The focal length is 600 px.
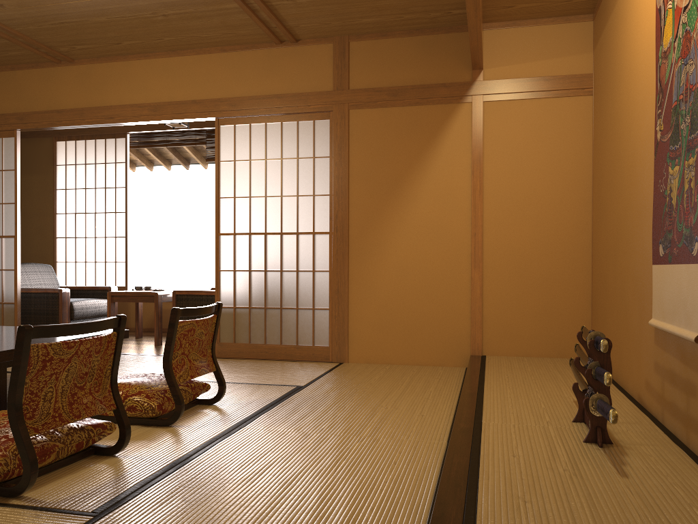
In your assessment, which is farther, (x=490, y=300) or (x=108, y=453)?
(x=490, y=300)

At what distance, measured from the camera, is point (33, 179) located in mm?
7252

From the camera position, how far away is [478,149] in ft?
14.4

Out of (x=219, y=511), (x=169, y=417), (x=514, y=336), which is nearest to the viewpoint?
(x=219, y=511)

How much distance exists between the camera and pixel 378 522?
1724 millimetres

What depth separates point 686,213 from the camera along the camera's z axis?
215cm

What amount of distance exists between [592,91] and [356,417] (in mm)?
2870

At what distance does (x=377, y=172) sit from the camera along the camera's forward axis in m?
4.58

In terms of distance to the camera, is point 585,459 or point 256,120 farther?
point 256,120

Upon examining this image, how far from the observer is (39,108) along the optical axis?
525 centimetres

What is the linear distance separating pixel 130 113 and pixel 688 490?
474cm

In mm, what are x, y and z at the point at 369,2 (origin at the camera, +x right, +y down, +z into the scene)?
(134, -1813, 4036)

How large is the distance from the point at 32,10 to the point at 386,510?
13.6ft

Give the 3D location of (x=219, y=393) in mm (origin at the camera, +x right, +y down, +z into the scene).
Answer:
(-683, 627, 3179)

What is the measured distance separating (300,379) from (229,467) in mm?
1739

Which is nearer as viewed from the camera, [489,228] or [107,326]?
[107,326]

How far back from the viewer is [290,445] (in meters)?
2.48

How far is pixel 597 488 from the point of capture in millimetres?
1742

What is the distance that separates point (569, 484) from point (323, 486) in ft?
2.54

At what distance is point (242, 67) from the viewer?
190 inches

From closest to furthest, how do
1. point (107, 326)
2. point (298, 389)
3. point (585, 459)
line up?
point (585, 459)
point (107, 326)
point (298, 389)

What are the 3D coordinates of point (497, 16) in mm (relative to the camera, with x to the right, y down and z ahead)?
(1050, -1814, 4263)

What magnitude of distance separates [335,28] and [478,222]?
178 centimetres
